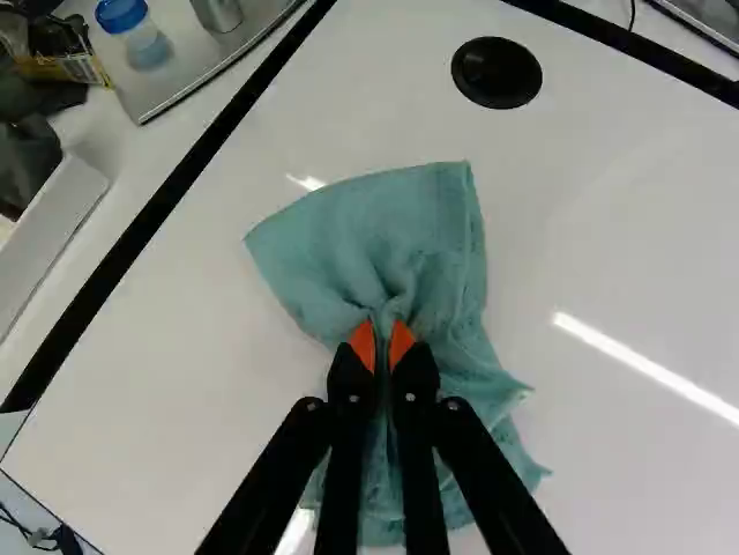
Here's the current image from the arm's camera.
So is the towel at pixel (x=403, y=220) further from the camera than 11 cm, would you say? Yep
So is the spot at (x=632, y=408) further from the camera than 50 cm, would you say? Nope
So is the spot at (x=544, y=389) further from the camera than 30 cm, would you say? Nope
So is the spot at (x=263, y=400) further from the camera than 40 cm, would you say? Nope
